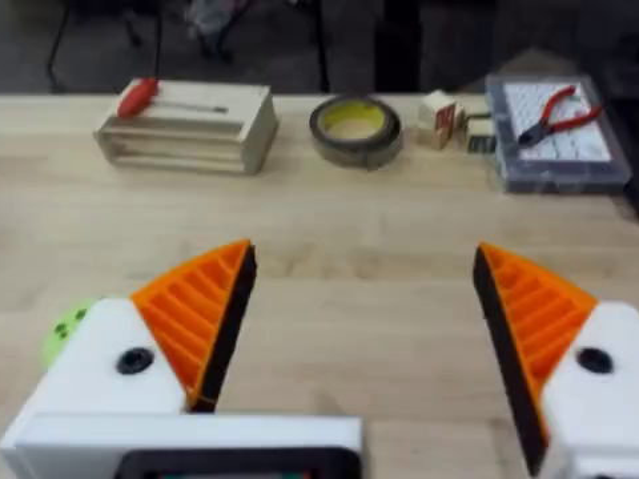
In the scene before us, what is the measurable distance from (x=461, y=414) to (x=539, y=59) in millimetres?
2182

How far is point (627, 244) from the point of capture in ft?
1.544

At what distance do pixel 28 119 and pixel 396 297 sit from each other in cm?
57.1

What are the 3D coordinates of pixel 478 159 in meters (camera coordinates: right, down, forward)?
(0.190, -0.096, 0.568)

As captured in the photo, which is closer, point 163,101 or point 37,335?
point 37,335

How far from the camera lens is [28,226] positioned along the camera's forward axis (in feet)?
1.826

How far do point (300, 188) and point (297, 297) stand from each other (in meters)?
0.148

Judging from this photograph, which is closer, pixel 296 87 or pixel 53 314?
pixel 53 314

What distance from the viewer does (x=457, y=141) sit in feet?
1.932

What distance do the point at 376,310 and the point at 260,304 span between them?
109mm

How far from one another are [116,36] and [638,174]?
2.826 metres

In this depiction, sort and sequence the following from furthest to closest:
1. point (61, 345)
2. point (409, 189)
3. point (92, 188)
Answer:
point (92, 188) > point (409, 189) > point (61, 345)

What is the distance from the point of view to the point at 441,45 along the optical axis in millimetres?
2372

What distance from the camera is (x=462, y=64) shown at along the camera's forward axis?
2247mm

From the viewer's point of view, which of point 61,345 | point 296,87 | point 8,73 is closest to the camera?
point 61,345

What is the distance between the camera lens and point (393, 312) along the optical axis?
1.466ft

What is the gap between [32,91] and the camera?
94.18 inches

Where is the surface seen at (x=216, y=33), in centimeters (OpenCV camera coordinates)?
(-54.1, -108.7, 259.4)

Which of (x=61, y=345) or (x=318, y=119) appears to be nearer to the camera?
(x=61, y=345)

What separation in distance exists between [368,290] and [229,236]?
162 mm

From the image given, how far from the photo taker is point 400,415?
1.270 ft

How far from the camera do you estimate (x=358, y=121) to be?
0.621 metres

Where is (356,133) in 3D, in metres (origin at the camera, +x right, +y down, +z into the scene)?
(0.046, -0.133, 0.609)
